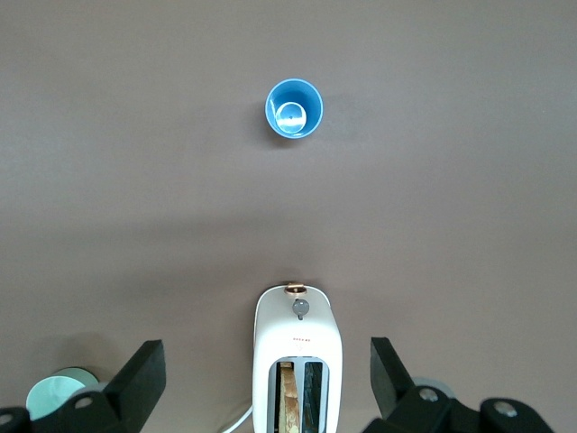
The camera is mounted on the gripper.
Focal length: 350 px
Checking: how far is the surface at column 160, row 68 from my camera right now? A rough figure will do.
About 58 cm.
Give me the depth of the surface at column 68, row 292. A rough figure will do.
About 64 cm.
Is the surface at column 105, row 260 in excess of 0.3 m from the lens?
Yes.
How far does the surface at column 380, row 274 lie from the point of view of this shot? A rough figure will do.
About 66 cm.
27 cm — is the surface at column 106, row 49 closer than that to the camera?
No.
